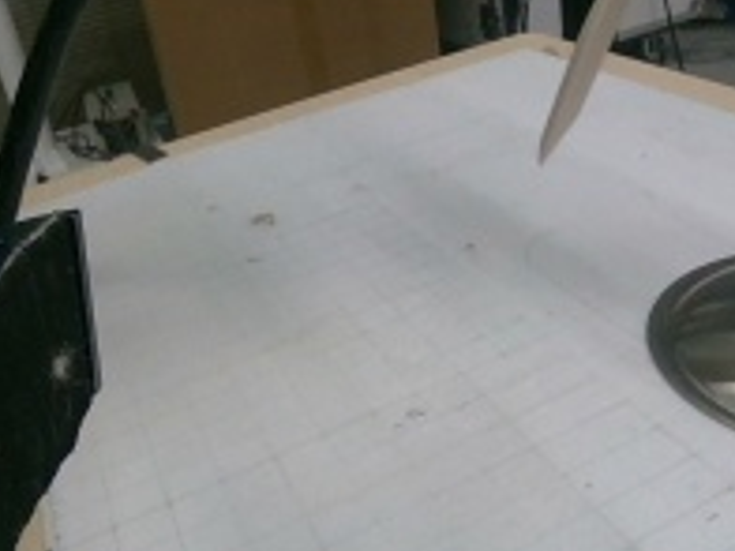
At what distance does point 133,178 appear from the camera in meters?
0.685

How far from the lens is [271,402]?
39.6 cm

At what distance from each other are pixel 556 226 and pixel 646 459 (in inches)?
7.67

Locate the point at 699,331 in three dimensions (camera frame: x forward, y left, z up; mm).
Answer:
(378, -152, -25)

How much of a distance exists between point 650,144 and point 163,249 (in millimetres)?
345

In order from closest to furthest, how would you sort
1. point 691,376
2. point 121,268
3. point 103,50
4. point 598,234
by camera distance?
point 691,376
point 598,234
point 121,268
point 103,50

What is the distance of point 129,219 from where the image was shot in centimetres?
61.0

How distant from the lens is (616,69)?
71.1cm

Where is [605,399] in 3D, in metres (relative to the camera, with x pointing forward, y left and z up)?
(0.356, -0.102, -0.053)

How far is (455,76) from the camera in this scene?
2.508 feet

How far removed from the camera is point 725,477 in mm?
309

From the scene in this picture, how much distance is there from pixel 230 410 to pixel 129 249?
217mm

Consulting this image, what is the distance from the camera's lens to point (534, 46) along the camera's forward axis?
820 mm

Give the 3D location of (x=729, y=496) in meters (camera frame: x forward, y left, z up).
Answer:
(0.302, -0.131, -0.080)

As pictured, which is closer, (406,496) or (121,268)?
(406,496)

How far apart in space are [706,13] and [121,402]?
2.938m

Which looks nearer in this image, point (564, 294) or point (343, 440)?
point (343, 440)

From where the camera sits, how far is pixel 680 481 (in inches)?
12.29

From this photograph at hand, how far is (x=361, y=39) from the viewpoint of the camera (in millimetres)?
2036

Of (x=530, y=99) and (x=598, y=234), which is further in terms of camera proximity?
(x=530, y=99)

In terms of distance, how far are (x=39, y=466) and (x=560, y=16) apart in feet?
5.456

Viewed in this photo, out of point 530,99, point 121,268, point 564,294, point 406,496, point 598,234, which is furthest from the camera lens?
point 530,99

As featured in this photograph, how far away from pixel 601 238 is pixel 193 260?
0.258m
